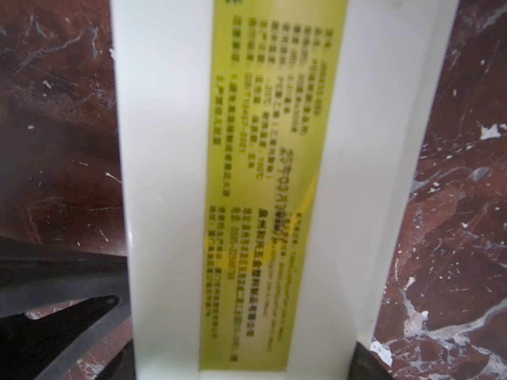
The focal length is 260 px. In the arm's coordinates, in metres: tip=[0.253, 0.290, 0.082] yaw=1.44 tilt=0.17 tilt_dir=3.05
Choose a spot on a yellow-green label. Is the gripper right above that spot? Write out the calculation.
Yellow-green label: at (278, 16)
Spot straight below the gripper: (243, 350)
Gap right in the picture ≈ 0.007 m
Gap up in the picture ≈ 0.099 m
Picture right, in the arm's axes = (cos(yaw), sin(yaw)) = (cos(1.44), sin(1.44)) = (0.130, 0.991)
Picture up, in the arm's axes = (-sin(yaw), cos(yaw)) = (-0.991, 0.130)
Move = gap right × picture right + gap up × picture up = 0.007 × (0.130, 0.991) + 0.099 × (-0.991, 0.130) = (-0.097, 0.020) m
Goal = tip + move = (0.253, 0.290) + (-0.097, 0.020) = (0.156, 0.310) m
Length of the move = √((-0.097)² + 0.020²) = 0.099 m
Lined up (within 0.02 m)? 0.099 ≥ 0.02, so no
